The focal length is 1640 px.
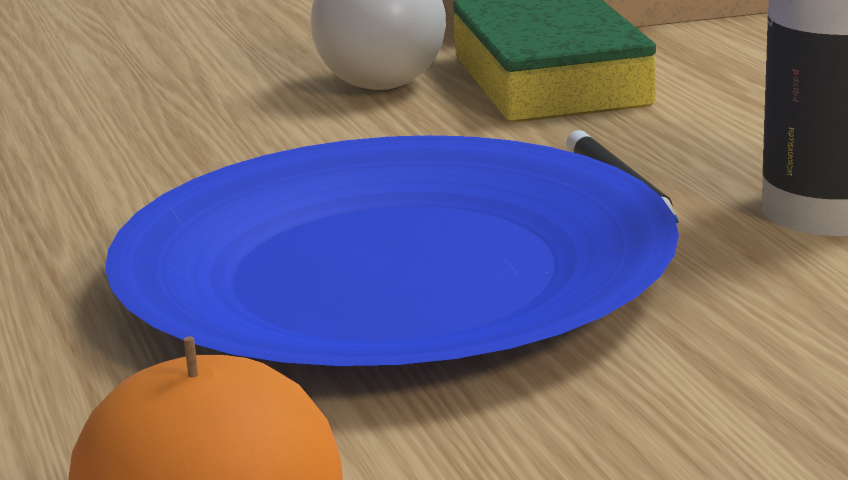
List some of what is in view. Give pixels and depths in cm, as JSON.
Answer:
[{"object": "plate", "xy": [392, 250], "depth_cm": 62.5}]

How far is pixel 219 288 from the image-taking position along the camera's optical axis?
1.957 feet

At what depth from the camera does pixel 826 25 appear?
0.60 metres

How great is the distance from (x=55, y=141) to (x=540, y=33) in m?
0.23

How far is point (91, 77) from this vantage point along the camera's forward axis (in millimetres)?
862

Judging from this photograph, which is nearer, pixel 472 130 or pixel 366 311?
pixel 366 311

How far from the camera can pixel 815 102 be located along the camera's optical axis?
60.9 cm

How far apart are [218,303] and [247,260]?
0.149 ft

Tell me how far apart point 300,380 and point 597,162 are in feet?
0.59

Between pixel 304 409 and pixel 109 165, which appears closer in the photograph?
pixel 304 409

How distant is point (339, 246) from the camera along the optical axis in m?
0.63

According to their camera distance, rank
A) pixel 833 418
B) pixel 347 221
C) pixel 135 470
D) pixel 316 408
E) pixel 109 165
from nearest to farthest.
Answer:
pixel 135 470
pixel 316 408
pixel 833 418
pixel 347 221
pixel 109 165

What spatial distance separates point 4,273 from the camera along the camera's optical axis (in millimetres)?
634

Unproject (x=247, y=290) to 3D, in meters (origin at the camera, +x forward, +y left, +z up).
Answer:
(0.599, 0.064, -0.018)

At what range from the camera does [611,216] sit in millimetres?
622

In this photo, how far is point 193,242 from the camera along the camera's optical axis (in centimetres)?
62.4

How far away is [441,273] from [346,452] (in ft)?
0.40

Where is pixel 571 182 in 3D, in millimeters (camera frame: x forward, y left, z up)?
(653, -59, 23)
